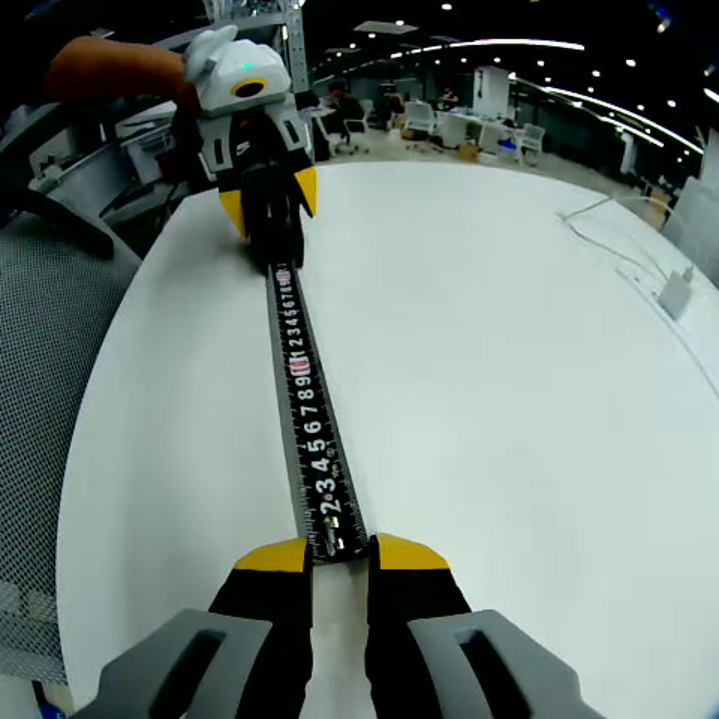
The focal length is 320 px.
Question: Confirm or deny: the tape measure is wider than 3.6 centimetres.
Answer: No

Question: Along the viewing direction, how far away is the tape measure? No need to be exact. Spell it out.
Answer: Thirteen centimetres

